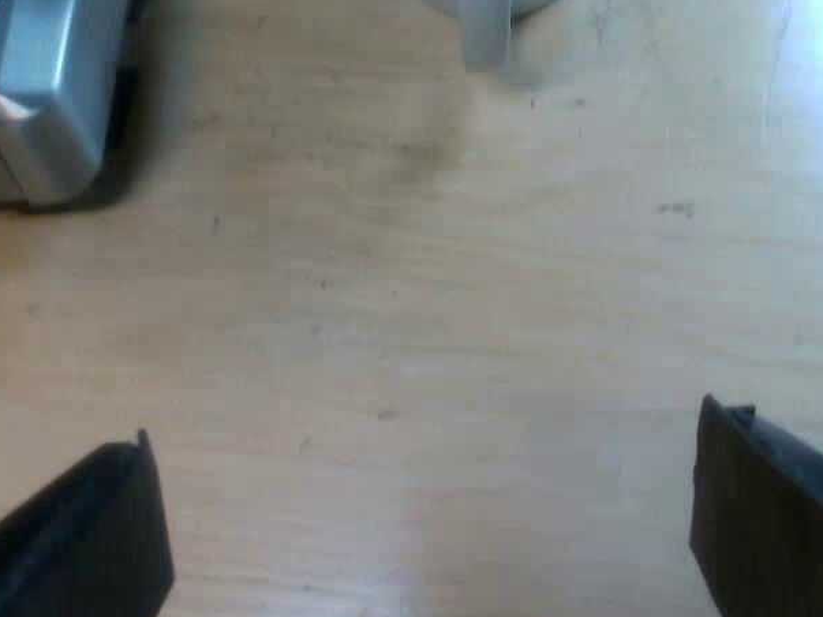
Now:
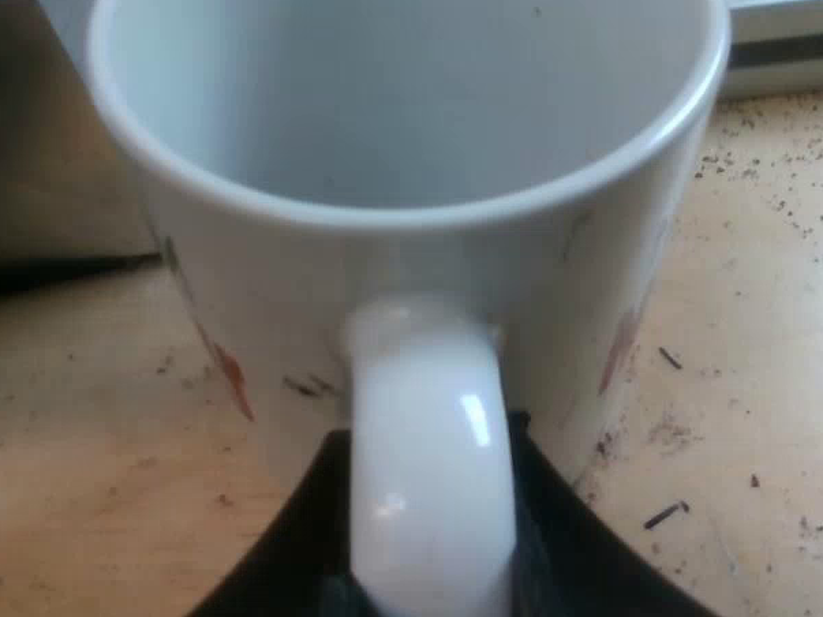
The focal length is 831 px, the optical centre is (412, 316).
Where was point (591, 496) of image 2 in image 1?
out of view
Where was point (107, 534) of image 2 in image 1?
[320, 9]
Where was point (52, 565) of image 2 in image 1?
[292, 24]
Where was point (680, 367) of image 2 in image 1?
out of view
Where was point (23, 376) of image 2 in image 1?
out of view
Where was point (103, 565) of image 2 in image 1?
[320, 24]
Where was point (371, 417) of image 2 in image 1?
out of view
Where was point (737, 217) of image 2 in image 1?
out of view
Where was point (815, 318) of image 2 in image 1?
out of view
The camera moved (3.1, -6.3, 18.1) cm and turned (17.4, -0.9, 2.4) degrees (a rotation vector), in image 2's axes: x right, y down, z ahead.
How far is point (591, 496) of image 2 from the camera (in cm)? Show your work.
Same point in image 1: out of view, so can't triangulate
Depth by eye ~ 17.0 cm
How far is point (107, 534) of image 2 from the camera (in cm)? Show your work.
Same point in image 1: (320, 9)
Lens distortion: small
Without the rotation = (320, 9) rotated by (-17.4, 0.9, -2.4) degrees = (332, 278)
Parallax in y = 278 - 534 = -256 px
Pixels from centre = 278 - 316 = -38 px
Depth = (focal length * move down - pixels from centre * move ahead) / parallax = (831 * (-6.3) - (-38) * 18.1) / (-256) = (-5235.3 - (-687.8)) / (-256) = -4547.5 / (-256) = 17.8 cm
